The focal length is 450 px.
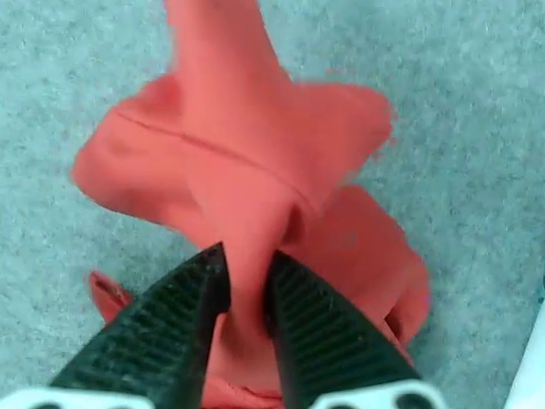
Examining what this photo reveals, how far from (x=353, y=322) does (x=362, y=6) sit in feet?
0.740

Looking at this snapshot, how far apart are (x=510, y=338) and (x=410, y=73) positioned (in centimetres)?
16.6

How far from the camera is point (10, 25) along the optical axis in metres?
0.279

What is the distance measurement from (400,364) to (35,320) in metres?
0.257

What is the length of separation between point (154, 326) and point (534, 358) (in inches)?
8.86

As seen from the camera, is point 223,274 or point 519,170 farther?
point 519,170

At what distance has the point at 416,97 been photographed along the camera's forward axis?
0.887ft

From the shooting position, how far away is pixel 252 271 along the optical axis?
0.132m

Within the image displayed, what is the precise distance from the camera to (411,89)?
0.271 metres

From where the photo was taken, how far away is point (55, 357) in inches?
10.95

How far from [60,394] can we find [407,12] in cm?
26.8

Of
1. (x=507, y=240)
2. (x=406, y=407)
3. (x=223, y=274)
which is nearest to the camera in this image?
(x=406, y=407)

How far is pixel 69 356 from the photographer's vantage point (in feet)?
0.916

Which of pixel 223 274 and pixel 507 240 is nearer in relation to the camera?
pixel 223 274

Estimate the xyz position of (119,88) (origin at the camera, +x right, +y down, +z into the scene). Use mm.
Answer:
(-93, -71, 277)

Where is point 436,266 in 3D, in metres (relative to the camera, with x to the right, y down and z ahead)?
(0.096, 0.036, 0.269)

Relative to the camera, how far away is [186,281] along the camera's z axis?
0.377 ft

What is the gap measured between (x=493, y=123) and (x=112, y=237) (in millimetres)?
237

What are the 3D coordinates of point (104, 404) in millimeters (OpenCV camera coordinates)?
(-27, 33, 75)

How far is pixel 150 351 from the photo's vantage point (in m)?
0.091

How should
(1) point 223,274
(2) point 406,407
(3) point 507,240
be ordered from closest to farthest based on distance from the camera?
(2) point 406,407 → (1) point 223,274 → (3) point 507,240

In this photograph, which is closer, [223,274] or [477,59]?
[223,274]

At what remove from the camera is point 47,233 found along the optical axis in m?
0.278
